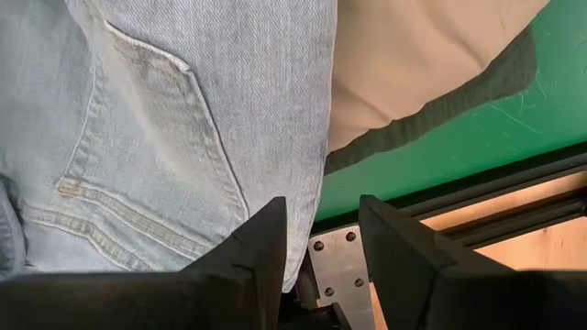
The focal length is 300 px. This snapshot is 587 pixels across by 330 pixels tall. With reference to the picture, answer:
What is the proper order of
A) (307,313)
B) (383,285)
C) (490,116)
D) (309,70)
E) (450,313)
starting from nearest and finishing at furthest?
(450,313)
(383,285)
(309,70)
(307,313)
(490,116)

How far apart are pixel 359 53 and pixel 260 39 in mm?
47

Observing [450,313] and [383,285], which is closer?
[450,313]

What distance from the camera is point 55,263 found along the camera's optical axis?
0.220 metres

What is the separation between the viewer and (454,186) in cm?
29.4

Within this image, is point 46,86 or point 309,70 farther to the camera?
point 46,86

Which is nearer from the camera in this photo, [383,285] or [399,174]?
[383,285]

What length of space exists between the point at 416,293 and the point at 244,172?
104 mm

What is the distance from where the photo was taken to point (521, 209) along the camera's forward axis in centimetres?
31.7

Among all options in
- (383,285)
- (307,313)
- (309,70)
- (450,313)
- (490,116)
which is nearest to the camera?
(450,313)

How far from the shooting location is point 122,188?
0.209 m

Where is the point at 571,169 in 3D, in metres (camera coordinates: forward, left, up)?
(0.300, -0.285, -0.003)

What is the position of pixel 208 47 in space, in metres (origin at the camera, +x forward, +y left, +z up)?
(0.124, 0.035, 0.050)

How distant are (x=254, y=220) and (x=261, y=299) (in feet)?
0.077

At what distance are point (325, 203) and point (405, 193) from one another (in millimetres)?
81

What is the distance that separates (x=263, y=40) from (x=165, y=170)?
4.94 inches

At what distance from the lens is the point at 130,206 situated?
0.206 m

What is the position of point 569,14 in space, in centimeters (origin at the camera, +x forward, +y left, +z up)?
(25.0, -23.3, 12.9)

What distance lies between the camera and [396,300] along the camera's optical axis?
77 millimetres

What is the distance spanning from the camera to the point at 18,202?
0.213 m

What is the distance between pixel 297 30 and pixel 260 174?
6.9cm

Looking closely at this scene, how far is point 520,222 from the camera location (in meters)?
0.319

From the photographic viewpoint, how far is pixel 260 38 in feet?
0.394
